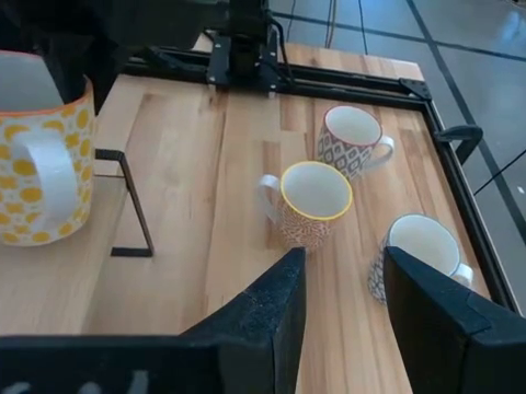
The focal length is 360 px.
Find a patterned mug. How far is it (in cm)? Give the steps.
Position in the image: (313, 189)
Edge pixels: (288, 168), (329, 233)
Size in the image = √((329 - 288)² + (233 - 168)²) = 77 px
True size ≈ 9.1 cm
Depth = focal length × true size / size in the image = 360 × 9.1 / 77 = 42.5 cm
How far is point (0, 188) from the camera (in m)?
0.206
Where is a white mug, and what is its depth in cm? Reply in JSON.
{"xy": [416, 234], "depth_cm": 42.1}
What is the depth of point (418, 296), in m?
0.079
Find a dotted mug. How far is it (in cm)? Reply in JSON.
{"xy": [29, 130], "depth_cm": 19.0}
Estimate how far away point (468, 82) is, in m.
2.721
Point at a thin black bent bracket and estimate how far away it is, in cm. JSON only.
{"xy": [110, 154], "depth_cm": 29.3}
